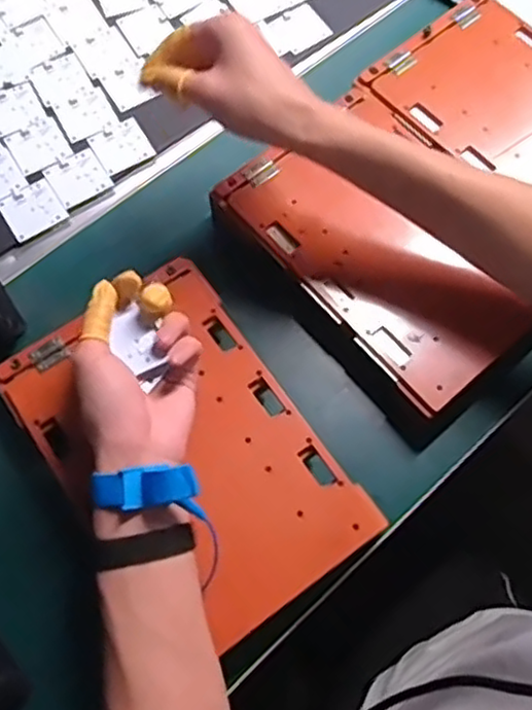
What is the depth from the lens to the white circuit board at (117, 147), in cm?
64.0
